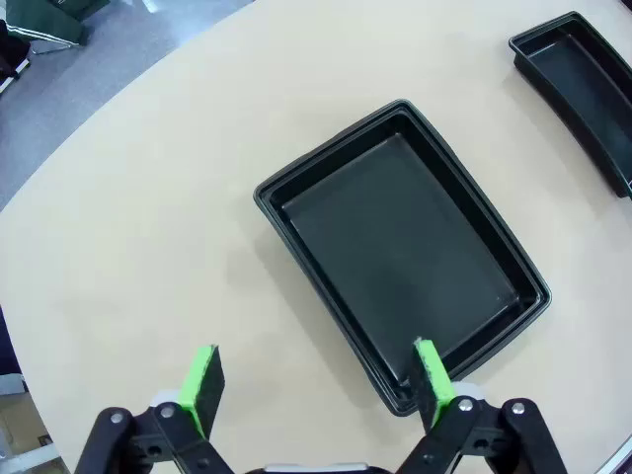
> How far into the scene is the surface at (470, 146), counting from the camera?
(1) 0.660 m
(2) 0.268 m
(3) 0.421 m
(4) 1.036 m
2
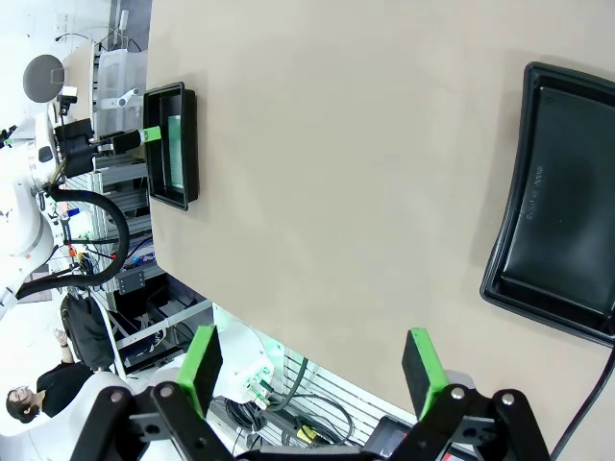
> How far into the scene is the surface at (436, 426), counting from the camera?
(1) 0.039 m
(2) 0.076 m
2
